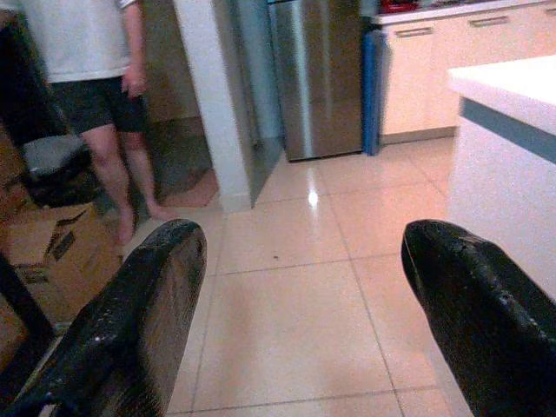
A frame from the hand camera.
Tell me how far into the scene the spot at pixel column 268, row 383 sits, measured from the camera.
Somewhere near 0.915 m.
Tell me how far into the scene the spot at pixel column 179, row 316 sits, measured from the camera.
Somewhere near 0.083 m.
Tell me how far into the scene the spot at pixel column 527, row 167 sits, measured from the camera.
Somewhere near 0.458 m.
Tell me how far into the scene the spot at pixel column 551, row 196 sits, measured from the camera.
Somewhere near 0.426 m.
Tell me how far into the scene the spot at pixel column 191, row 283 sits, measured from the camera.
Somewhere near 0.092 m.
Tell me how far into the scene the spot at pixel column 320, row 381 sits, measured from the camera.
Somewhere near 0.900 m.
